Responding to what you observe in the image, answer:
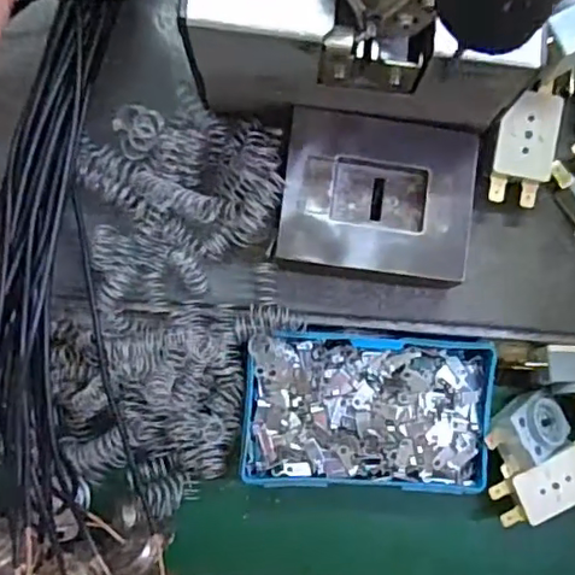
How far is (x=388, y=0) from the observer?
0.749 ft

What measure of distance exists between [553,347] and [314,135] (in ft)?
0.48

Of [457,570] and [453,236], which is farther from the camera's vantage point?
[457,570]

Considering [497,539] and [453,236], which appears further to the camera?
[497,539]

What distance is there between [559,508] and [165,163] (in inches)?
9.43

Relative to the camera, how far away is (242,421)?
304 millimetres

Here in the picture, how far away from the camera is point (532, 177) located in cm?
28.9

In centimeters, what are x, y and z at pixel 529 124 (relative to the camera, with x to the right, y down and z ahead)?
(10.6, -7.1, 28.6)

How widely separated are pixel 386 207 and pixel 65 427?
17.4cm

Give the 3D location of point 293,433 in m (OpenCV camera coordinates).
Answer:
(0.003, 0.067, 0.307)

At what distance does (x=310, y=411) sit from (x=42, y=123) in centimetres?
16.3

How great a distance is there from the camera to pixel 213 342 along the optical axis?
0.980ft

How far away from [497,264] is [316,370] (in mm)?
98

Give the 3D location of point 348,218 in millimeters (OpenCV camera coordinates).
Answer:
(27, -29, 290)

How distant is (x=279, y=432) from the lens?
0.31 meters

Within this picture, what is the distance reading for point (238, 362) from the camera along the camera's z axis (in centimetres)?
30.0

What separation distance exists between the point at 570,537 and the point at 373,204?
193mm

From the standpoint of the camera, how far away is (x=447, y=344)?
1.017 feet

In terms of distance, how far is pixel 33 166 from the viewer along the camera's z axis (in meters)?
0.28

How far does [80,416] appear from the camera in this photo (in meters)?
0.31
